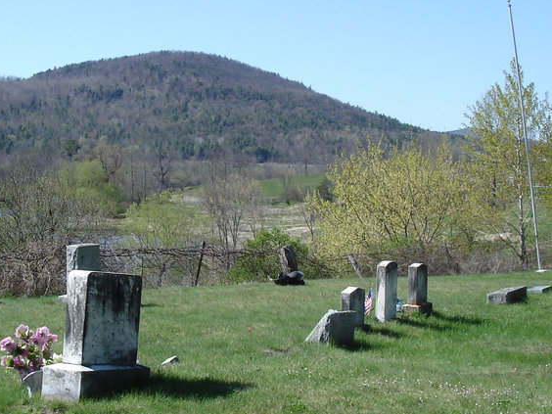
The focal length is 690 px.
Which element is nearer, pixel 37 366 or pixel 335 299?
pixel 37 366

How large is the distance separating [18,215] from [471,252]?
1891cm

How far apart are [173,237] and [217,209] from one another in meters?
12.4

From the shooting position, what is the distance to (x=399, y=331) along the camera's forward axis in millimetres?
11661

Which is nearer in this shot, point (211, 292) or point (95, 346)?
point (95, 346)

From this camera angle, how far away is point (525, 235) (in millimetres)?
31984

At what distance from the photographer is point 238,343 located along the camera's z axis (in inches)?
410

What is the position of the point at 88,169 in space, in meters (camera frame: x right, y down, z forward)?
(-15.21, -3.02, 55.72)

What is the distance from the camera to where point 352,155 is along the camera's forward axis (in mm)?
32542

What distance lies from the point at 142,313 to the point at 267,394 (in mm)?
6932

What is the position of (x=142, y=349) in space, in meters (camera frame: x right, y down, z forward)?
(-1.92, 2.05, 9.75)

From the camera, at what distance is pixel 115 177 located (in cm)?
6309

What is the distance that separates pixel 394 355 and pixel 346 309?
5.04 feet

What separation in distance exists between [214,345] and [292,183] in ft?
225

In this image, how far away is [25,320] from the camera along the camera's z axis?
1256 cm

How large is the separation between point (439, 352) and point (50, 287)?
11628 mm

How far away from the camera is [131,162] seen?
249 feet

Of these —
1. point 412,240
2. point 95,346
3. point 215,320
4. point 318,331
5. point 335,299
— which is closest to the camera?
point 95,346

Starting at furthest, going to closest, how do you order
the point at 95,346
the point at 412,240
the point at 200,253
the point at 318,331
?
the point at 412,240 > the point at 200,253 > the point at 318,331 > the point at 95,346

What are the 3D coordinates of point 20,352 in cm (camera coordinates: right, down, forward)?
(-272, 155, 711)

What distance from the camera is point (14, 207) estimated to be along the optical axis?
1164 inches

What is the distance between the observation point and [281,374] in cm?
803

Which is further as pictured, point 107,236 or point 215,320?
point 107,236
